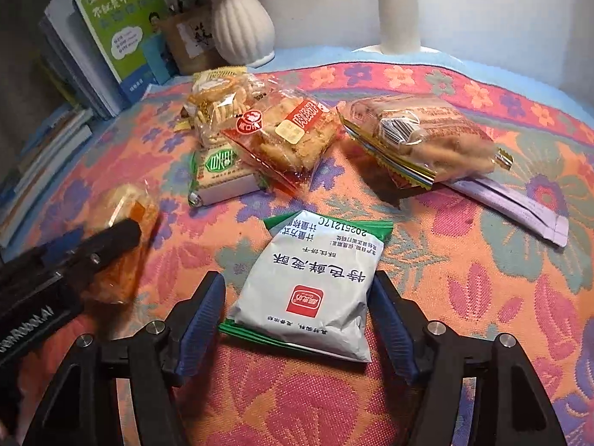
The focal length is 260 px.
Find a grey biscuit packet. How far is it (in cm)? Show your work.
Position in the image: (307, 285)
Endpoints: (251, 267), (368, 295)
Apparent size = sqrt((368 - 251)^2 + (295 - 267)^2) = 120 px
Physical size ≈ 5.3 cm
Distance from the camera = focal length * physical size / apparent size = 260 * 5.3 / 120 = 11.5 cm
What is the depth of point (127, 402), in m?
0.094
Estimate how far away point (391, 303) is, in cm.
9.0
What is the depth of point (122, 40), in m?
0.320
